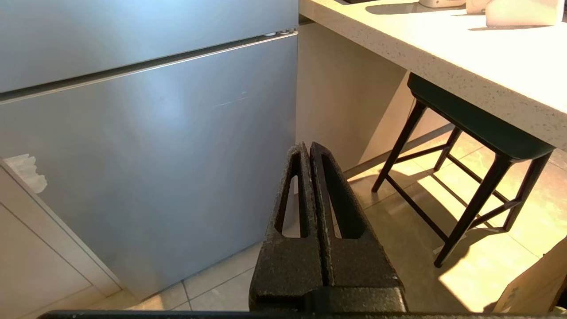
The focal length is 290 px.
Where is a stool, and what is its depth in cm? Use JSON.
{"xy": [469, 128], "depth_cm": 75.9}
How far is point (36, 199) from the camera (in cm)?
67.1
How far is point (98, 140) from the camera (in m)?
0.571
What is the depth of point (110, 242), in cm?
74.5
